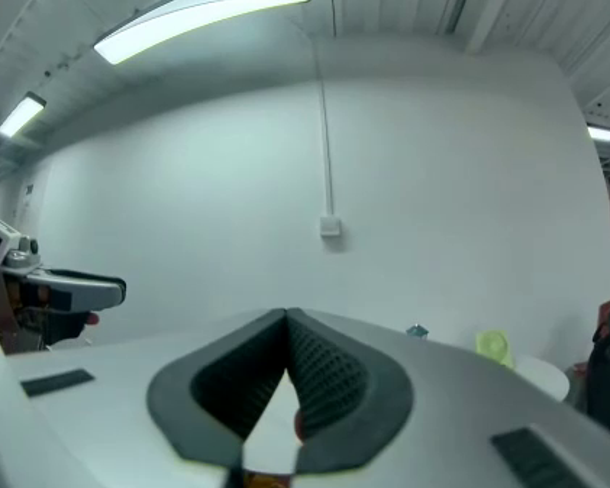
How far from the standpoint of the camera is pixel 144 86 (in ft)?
4.179

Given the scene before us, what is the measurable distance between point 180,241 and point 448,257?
1382mm

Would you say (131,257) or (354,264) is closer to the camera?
(354,264)

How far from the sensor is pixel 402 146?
99.0 centimetres

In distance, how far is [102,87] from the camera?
120.0cm

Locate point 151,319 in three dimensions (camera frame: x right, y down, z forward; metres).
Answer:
(-0.908, 0.494, 1.144)

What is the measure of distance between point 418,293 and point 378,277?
0.197 m

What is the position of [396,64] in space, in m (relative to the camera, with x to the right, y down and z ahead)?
(0.587, -1.048, 1.002)

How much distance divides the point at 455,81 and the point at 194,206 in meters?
1.723

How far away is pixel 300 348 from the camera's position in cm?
10.5

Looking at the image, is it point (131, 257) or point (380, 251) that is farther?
point (131, 257)

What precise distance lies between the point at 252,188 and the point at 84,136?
2063 millimetres

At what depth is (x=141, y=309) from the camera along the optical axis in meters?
1.158

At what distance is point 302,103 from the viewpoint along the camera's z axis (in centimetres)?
106.8

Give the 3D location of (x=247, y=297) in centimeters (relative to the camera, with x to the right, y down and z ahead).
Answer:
(-28.1, 27.1, 106.6)

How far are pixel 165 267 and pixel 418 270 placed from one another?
132.4cm

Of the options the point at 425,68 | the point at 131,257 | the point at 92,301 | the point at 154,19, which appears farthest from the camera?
the point at 131,257

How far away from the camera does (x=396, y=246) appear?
3.226ft

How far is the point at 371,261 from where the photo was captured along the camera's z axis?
0.997 metres

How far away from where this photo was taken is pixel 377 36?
1024mm

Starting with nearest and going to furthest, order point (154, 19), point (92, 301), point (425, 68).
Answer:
point (92, 301) → point (154, 19) → point (425, 68)

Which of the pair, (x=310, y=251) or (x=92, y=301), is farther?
(x=310, y=251)

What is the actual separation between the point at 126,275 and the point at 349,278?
1366 millimetres
